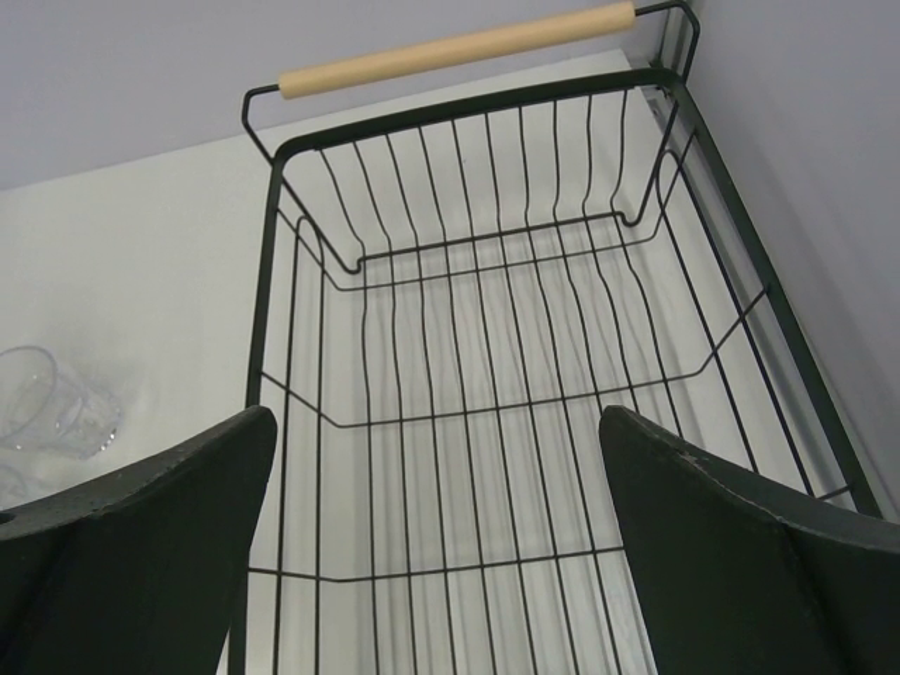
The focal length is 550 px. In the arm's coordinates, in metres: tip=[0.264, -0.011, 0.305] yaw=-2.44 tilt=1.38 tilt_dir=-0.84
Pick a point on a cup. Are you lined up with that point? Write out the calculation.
Cup: pixel (54, 411)
Going straight down, the gripper lands at: (503, 563)
Gap right in the image ≈ -0.360 m
Gap up in the image ≈ 0.115 m
Image right, in the arm's axes = (cos(yaw), sin(yaw)) = (cos(-2.44), sin(-2.44)) = (-0.764, -0.645)
Image up, in the arm's axes = (-sin(yaw), cos(yaw)) = (0.645, -0.764)
Move = gap right × image right + gap up × image up = -0.360 × (-0.764, -0.645) + 0.115 × (0.645, -0.764) = (0.349, 0.144) m
New position = tip + move = (0.264, -0.011) + (0.349, 0.144) = (0.613, 0.133) m
Length of the move = √(0.349² + 0.144²) = 0.378 m
Lined up (within 0.02 m)? 0.378 ≥ 0.02, so no
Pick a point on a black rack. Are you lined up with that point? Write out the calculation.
Black rack: pixel (439, 359)
Going straight down, the gripper lands at: (503, 563)
Gap right in the image ≈ -0.048 m
Gap up in the image ≈ 0.168 m
Image right, in the arm's axes = (cos(yaw), sin(yaw)) = (cos(-2.44), sin(-2.44)) = (-0.764, -0.645)
Image up, in the arm's axes = (-sin(yaw), cos(yaw)) = (0.645, -0.764)
Move = gap right × image right + gap up × image up = -0.048 × (-0.764, -0.645) + 0.168 × (0.645, -0.764) = (0.145, -0.097) m
New position = tip + move = (0.264, -0.011) + (0.145, -0.097) = (0.409, -0.108) m
Length of the move = √(0.145² + (-0.097)²) = 0.174 m
Lined up (within 0.02 m)? 0.174 ≥ 0.02, so no
